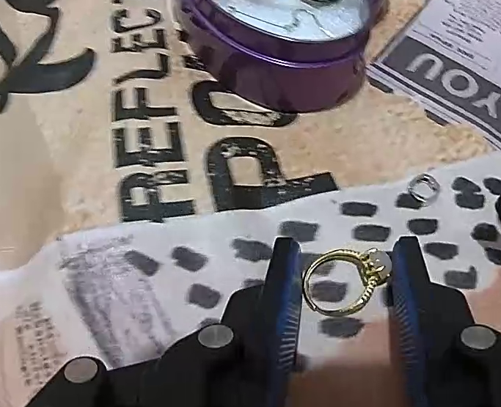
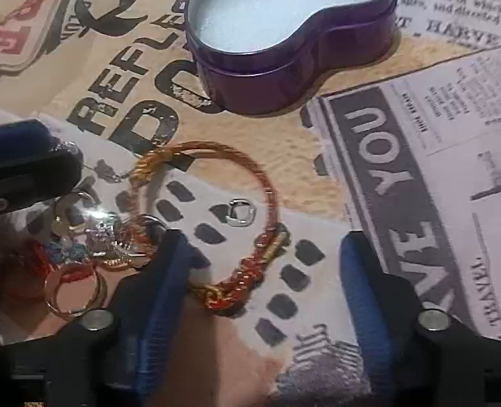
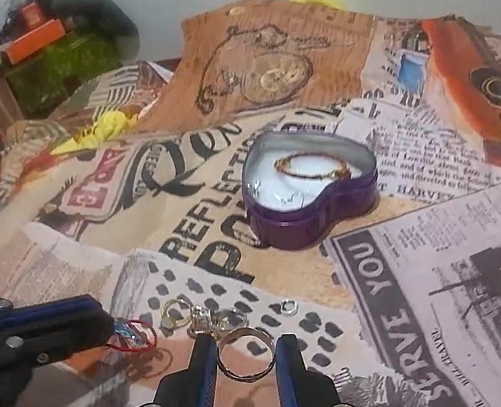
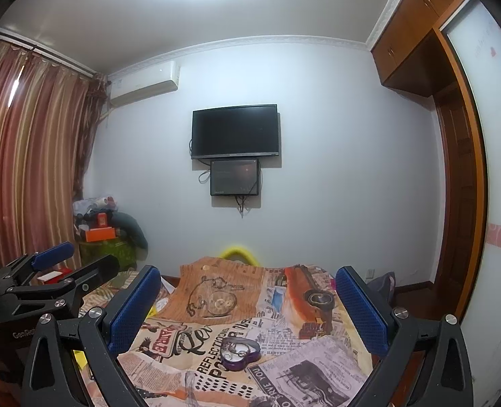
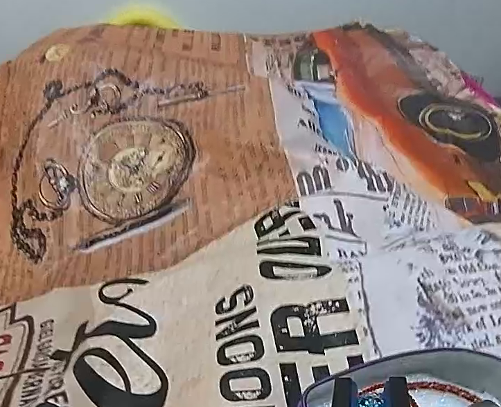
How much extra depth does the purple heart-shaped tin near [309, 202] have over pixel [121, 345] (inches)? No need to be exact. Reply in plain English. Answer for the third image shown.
Around 2in, I think.
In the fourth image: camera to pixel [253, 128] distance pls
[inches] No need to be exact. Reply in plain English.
Approximately 63in.
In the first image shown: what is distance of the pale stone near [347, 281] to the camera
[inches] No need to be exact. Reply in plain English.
About 5in.
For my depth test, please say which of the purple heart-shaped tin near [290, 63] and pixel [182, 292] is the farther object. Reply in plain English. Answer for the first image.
The farther one is the purple heart-shaped tin near [290, 63].
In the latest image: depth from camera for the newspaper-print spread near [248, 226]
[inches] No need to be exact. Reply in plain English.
About 13in from the camera.
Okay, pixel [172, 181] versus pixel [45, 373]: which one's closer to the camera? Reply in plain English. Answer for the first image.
Pixel [45, 373] is closer.
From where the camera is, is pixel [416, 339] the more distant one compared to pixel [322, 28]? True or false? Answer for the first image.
false
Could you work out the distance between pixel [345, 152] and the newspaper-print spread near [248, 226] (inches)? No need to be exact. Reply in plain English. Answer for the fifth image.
I'd say 7in.
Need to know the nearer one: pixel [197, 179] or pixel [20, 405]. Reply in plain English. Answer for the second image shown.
Should be pixel [20, 405].
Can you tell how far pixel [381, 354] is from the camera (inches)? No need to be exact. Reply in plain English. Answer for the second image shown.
It's roughly 3in from the lens.
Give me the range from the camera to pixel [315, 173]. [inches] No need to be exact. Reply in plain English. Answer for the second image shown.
Close to 6in.
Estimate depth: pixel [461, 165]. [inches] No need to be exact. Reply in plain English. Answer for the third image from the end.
11in from the camera.
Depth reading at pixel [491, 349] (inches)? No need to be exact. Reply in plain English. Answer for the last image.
Approximately 7in.
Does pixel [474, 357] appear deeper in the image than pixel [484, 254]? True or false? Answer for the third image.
false
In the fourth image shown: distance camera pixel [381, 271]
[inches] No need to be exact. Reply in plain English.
About 63in.
